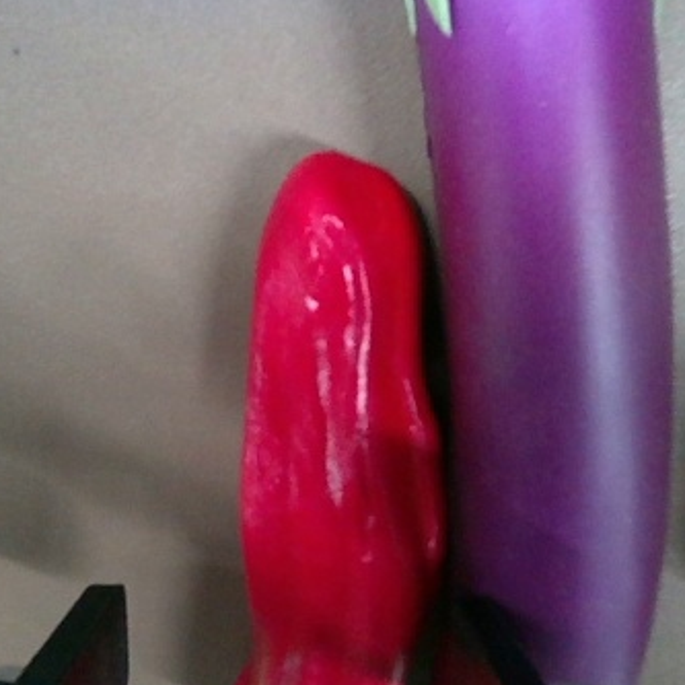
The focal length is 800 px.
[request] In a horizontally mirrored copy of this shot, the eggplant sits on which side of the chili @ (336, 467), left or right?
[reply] Left
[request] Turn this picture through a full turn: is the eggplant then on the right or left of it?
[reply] Right
